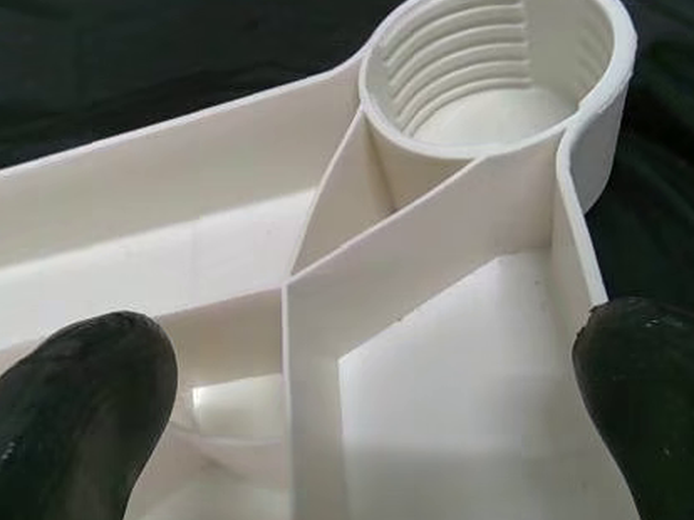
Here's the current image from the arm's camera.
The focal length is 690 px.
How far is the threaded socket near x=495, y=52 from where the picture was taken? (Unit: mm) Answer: Approximately 151 mm.
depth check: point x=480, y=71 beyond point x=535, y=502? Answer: Yes
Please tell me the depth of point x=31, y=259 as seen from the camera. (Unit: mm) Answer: 227 mm.
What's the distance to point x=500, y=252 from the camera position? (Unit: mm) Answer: Depth: 136 mm.
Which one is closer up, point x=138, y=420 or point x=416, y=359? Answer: That would be point x=138, y=420.
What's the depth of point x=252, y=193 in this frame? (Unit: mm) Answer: 175 mm or so.
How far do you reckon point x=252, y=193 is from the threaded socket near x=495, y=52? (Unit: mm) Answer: Roughly 67 mm.
